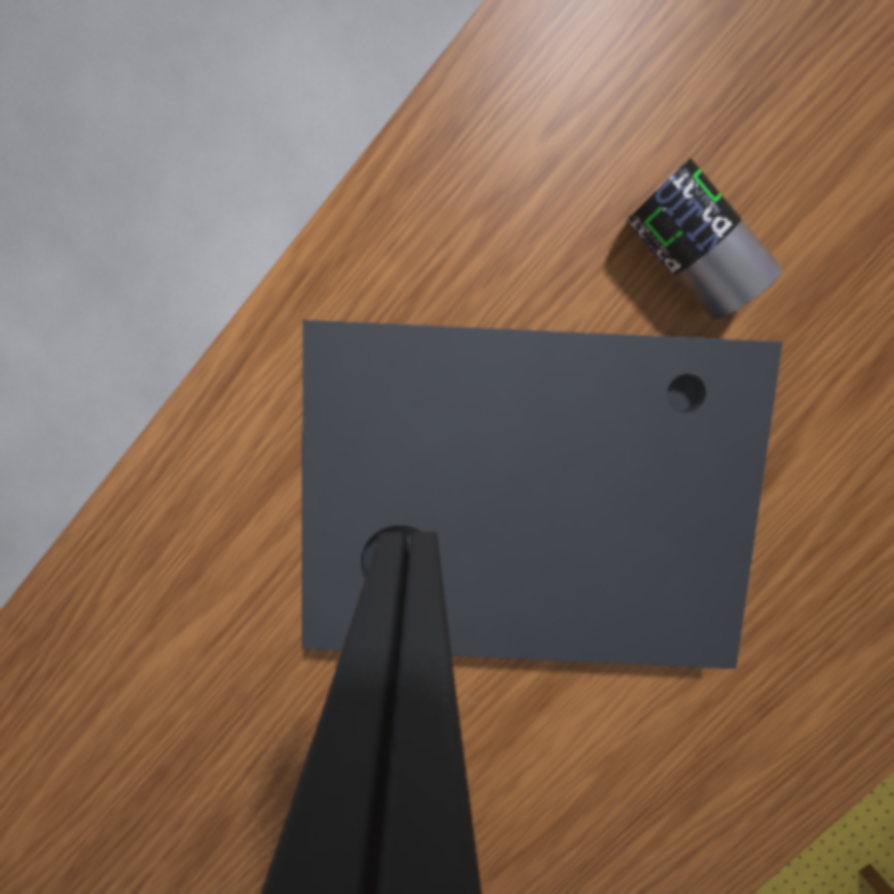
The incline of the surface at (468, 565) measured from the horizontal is 0 deg.
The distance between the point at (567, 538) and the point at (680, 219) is 12 centimeters.
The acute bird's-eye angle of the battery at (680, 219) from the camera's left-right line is 46 deg.
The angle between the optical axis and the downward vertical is 7 deg.
